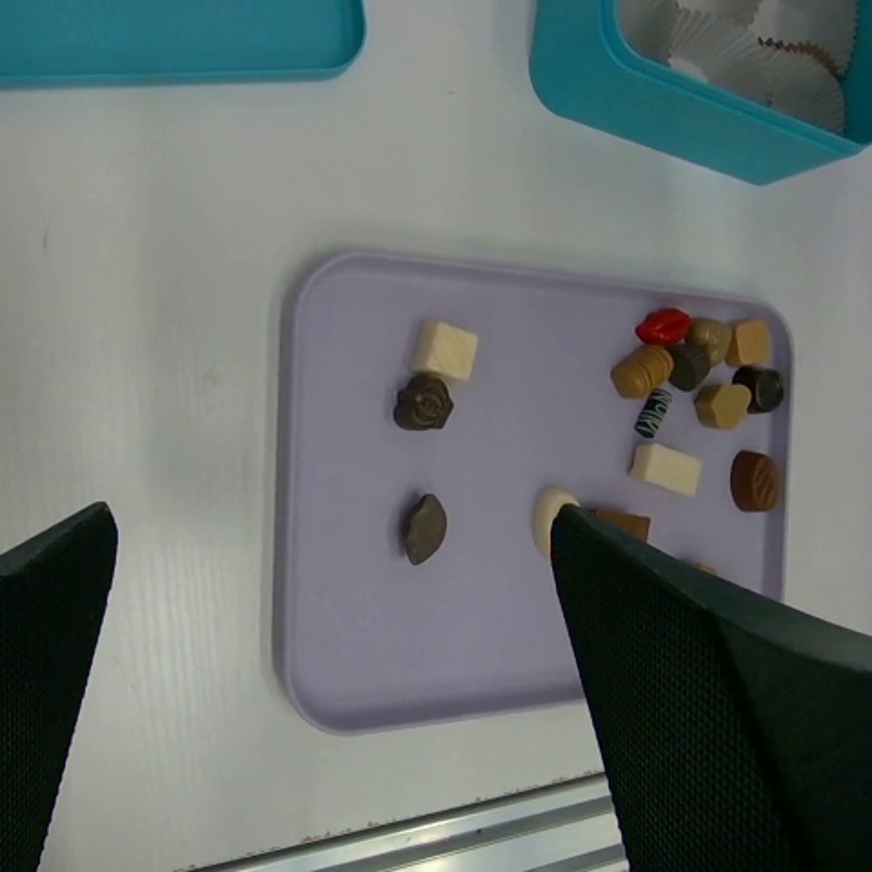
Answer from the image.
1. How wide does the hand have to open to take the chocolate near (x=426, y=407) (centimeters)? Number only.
2.5
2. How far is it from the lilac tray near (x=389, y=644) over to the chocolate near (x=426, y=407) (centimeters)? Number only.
11.4
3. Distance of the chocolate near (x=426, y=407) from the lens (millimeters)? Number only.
324
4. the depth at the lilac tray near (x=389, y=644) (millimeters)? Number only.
339
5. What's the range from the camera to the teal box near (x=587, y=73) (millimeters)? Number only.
333
